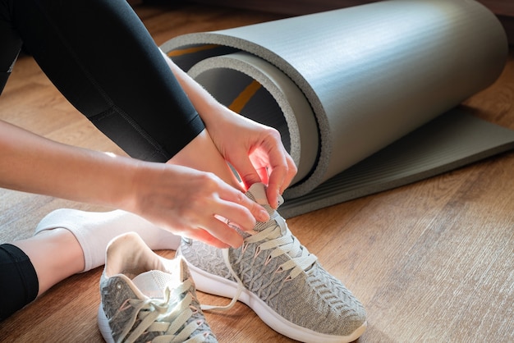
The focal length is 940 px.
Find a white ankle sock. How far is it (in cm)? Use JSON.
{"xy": [106, 231], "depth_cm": 125.9}
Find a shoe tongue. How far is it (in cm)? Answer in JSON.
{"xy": [263, 201], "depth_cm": 113.6}
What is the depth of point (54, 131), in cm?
173.1
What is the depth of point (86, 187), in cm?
100.6
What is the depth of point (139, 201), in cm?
101.2
